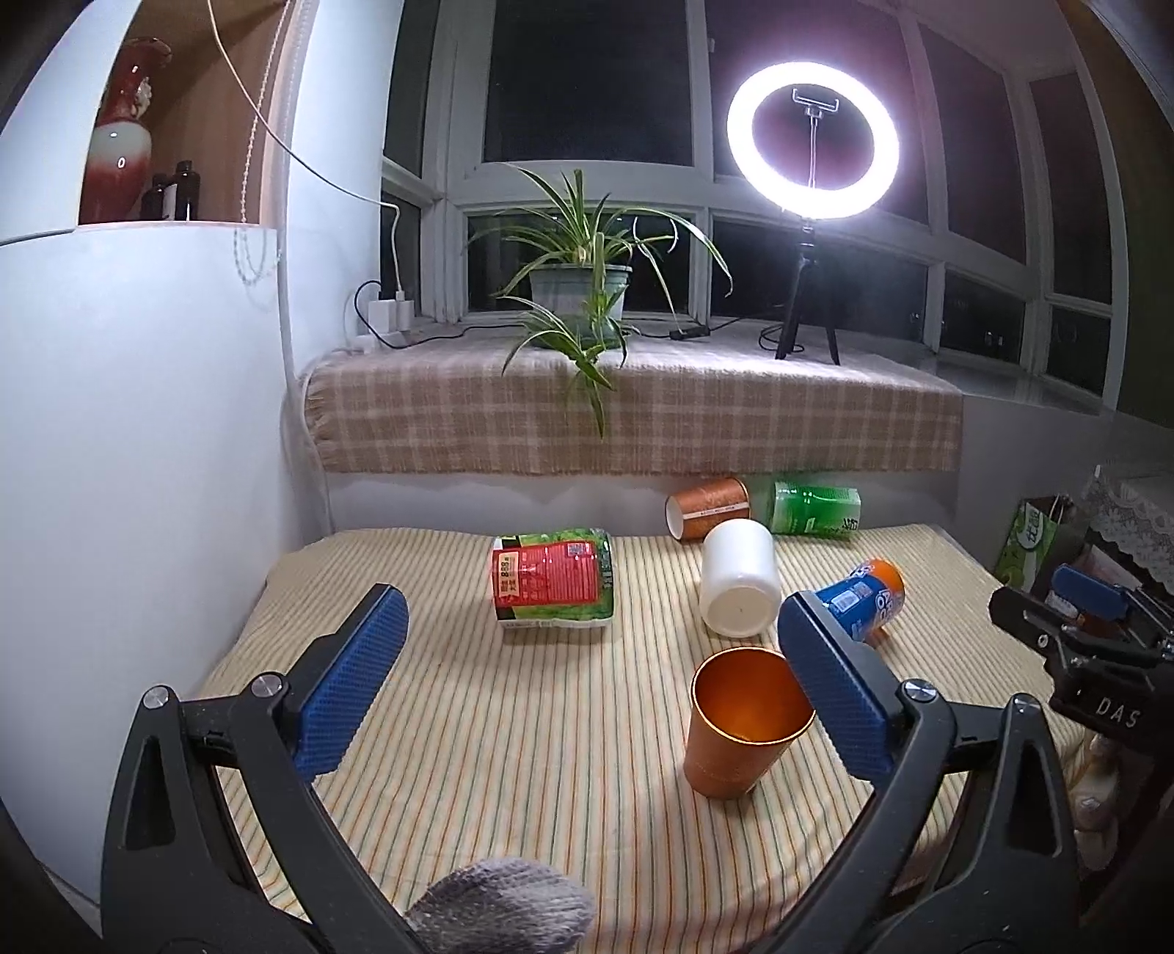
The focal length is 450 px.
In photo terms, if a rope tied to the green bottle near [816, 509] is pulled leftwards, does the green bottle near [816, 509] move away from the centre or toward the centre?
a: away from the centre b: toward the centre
b
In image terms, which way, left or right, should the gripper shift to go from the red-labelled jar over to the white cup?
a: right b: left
a
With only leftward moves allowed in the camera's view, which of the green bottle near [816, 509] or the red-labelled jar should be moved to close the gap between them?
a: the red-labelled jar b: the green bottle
b
